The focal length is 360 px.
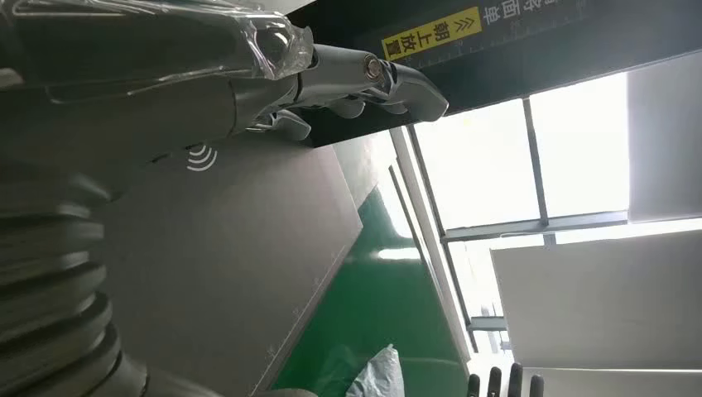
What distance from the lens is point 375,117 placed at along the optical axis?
14.52 inches
